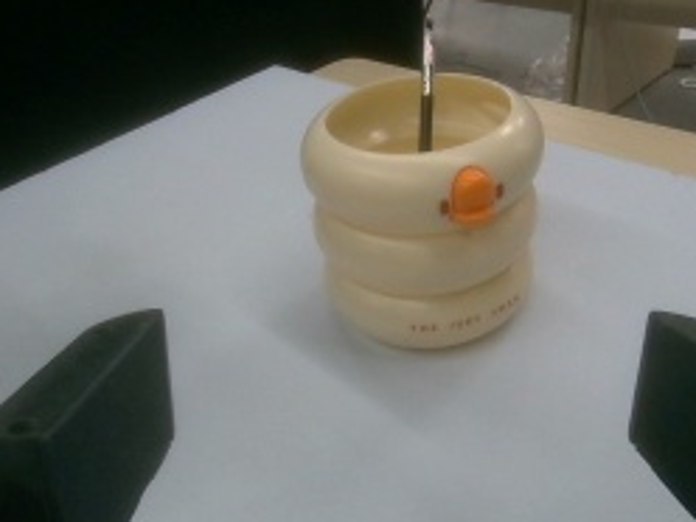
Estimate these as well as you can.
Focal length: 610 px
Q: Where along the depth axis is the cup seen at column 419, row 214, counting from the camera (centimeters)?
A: 23.1 centimeters
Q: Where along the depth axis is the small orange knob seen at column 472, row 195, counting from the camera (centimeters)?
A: 22.4 centimeters
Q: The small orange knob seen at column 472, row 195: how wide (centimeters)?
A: 1.8 centimeters
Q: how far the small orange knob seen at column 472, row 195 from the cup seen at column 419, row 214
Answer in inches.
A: 0.8 inches
